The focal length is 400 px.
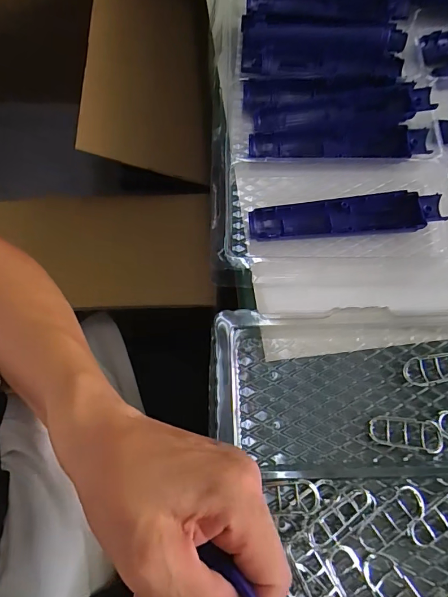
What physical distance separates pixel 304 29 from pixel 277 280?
0.280 m

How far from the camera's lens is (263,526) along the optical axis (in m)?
0.189

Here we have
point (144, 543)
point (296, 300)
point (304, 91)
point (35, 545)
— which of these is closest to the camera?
point (144, 543)

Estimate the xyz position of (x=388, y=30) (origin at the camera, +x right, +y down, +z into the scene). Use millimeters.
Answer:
(173, -282, 423)

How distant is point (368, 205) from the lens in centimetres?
35.9

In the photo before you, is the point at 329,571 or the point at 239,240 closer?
the point at 329,571

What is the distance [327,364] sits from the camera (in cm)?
32.0

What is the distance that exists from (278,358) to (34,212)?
1.344 feet

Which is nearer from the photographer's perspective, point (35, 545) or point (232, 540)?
point (232, 540)

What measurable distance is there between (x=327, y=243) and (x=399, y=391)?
13.7cm

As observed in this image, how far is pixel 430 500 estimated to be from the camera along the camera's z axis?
28.3 cm

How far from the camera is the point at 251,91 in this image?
15.97 inches

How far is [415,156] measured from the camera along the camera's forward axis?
378 mm

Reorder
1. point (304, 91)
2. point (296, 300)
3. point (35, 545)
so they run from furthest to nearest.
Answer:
point (304, 91)
point (296, 300)
point (35, 545)

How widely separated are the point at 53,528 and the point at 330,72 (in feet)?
1.535

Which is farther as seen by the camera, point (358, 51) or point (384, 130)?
point (358, 51)

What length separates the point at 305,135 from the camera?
15.41 inches

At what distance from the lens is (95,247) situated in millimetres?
590

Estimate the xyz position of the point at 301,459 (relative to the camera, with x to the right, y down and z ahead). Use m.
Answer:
(0.057, 0.118, 0.295)

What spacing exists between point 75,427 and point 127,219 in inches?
15.60

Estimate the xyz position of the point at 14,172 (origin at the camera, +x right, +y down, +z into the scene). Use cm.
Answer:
(-46.6, -28.0, 89.2)

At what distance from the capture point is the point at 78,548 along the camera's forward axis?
0.282 metres

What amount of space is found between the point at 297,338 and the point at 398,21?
36.5 centimetres
